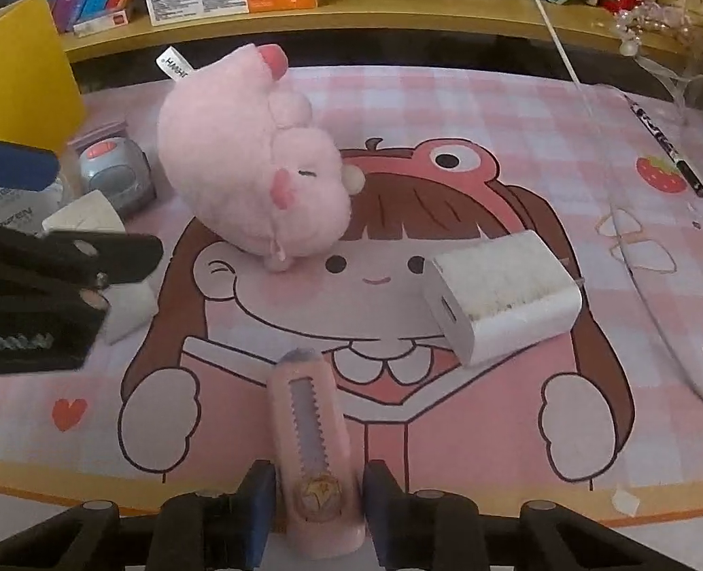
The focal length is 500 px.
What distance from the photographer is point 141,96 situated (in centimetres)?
36.8

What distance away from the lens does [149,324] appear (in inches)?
8.32

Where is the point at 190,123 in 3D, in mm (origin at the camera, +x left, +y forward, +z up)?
(69, 207, 73)

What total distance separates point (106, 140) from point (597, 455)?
276 mm

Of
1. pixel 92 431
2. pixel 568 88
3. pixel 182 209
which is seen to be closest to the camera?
pixel 92 431

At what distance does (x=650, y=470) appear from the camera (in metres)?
0.159

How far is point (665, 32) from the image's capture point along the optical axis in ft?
1.167

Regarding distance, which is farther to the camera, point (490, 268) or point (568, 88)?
point (568, 88)

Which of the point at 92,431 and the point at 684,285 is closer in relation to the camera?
the point at 92,431

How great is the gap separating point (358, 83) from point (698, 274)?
0.259m

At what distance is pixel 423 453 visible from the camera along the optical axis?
16.9cm

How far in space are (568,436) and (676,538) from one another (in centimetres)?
6.0

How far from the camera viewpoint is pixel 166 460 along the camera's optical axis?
16.8 centimetres

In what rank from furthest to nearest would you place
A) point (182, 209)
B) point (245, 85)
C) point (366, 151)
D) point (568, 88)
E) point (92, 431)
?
point (568, 88) → point (366, 151) → point (182, 209) → point (245, 85) → point (92, 431)

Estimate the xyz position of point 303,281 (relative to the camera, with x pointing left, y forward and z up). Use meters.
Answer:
(0.021, 0.224, 0.002)

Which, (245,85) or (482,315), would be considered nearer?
(482,315)

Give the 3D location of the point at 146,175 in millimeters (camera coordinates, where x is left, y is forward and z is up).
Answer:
(109, 255, 62)

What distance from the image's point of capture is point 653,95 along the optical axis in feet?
1.279

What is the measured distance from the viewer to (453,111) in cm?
32.4

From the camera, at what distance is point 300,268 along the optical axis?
229mm

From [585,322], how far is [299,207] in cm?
13.1

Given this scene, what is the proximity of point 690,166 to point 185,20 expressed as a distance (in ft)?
1.336

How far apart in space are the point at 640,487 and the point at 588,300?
0.290 ft
